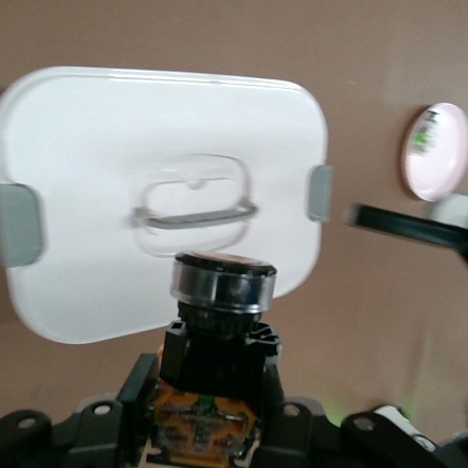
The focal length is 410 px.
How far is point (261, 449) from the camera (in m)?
0.09
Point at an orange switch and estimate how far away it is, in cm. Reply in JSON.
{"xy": [218, 297], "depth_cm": 12.6}
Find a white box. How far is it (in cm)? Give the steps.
Location: (155, 168)
Opposite edges: (157, 72), (157, 327)
Apparent span = 327 - 72 = 255 px
Actual span ≈ 23.5 cm
Distance from the camera = focal length * actual span / apparent span = 410 * 23.5 / 255 = 37.8 cm
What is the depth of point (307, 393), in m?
0.78
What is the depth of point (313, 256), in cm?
48.0
